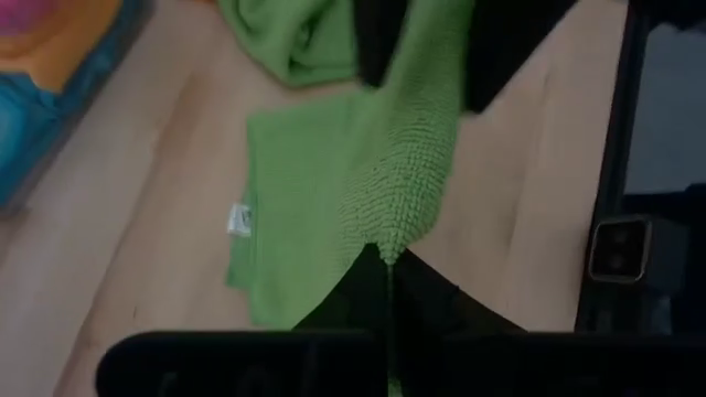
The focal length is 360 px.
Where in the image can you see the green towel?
(330, 210)

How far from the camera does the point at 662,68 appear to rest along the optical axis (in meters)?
0.304

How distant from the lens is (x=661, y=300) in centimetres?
23.4

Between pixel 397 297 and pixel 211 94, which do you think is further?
pixel 211 94

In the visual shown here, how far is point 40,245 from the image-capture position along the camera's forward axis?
25.5 cm

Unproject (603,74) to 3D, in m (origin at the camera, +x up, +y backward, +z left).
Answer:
(0.108, -0.302, -0.212)

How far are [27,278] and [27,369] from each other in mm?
61

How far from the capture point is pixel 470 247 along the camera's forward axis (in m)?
0.270

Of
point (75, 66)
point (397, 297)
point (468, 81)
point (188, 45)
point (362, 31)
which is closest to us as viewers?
point (397, 297)

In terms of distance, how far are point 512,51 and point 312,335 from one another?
4.68 inches

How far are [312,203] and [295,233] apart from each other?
0.025 metres

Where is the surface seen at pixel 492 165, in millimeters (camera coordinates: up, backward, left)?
(28, -282, -108)

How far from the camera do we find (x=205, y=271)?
0.257m

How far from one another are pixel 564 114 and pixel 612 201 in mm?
80

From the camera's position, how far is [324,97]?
28.7 centimetres

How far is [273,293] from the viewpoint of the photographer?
0.251m

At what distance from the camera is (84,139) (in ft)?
0.892

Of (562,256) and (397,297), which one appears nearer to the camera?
(397,297)
